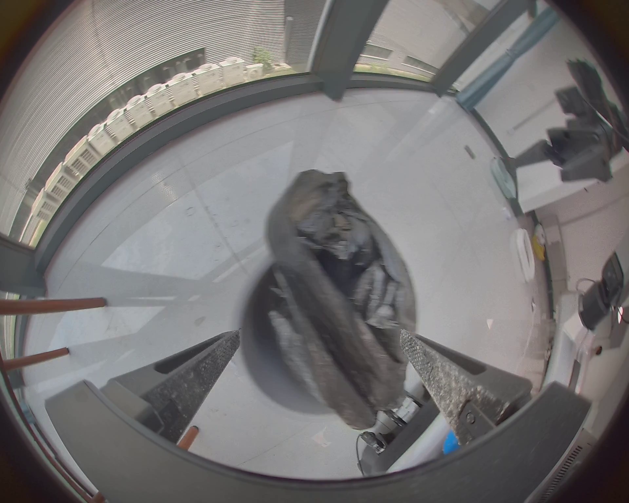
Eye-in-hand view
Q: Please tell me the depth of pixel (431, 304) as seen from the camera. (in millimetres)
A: Somewhere near 510 mm.
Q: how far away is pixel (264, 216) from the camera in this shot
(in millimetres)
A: Roughly 427 mm.
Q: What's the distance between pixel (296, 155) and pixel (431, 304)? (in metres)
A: roughly 0.671 m
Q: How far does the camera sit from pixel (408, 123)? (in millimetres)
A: Looks like 699 mm.
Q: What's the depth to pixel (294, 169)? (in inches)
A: The depth is 18.6 in.
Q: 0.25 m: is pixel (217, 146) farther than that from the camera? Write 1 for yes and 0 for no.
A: 1
